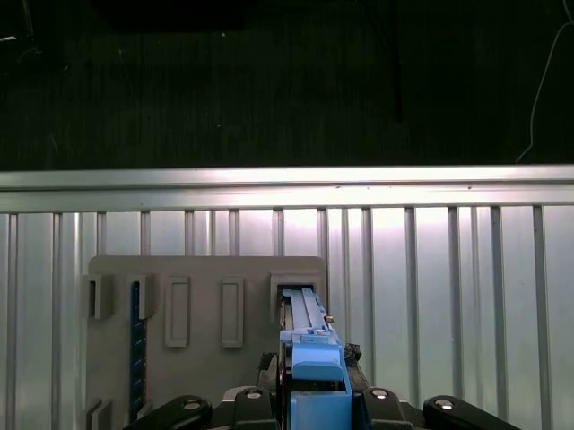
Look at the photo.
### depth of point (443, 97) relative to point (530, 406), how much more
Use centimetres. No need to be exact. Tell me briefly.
Just about 84 centimeters.

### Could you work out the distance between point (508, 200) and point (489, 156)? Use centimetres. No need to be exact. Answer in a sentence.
I'd say 98 centimeters.

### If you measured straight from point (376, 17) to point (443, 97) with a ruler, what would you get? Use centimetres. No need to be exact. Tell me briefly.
Around 34 centimeters.

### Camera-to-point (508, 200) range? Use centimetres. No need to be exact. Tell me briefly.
Roughly 32 centimeters.

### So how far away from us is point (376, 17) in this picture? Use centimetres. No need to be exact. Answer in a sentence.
It's about 115 centimeters away.

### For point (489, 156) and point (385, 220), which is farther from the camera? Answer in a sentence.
Point (489, 156) lies farther out.

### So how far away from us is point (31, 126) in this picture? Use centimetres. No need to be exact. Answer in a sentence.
It's 113 centimeters away.

